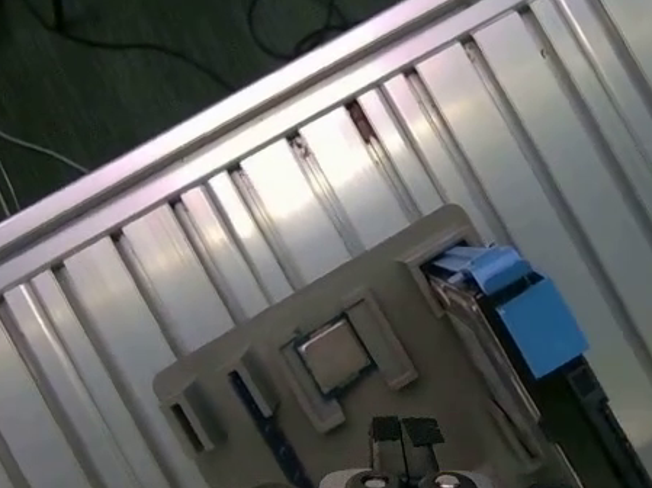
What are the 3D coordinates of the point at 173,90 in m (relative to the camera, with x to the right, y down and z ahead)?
(-0.314, -0.318, 1.202)

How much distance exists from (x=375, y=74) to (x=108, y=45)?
40.80 inches

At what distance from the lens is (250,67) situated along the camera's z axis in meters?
1.193

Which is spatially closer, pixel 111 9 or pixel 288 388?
pixel 288 388

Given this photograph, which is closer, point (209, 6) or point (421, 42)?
point (421, 42)

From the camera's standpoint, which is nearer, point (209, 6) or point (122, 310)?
point (122, 310)

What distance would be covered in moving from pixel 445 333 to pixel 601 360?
9.8 cm

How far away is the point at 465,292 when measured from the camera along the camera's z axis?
0.198 meters

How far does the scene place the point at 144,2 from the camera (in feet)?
3.933

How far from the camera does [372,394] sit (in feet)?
1.092

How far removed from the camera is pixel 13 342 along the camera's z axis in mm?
355

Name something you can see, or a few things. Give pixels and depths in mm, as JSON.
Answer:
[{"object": "processor chip", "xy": [330, 356], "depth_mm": 326}]

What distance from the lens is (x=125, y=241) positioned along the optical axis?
35.4 centimetres

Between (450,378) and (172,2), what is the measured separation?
1.113m

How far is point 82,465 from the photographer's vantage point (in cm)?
35.3

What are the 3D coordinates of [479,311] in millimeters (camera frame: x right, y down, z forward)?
(50, 22, 186)

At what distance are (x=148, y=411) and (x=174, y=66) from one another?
0.992 metres

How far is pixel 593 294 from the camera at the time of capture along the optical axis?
335mm
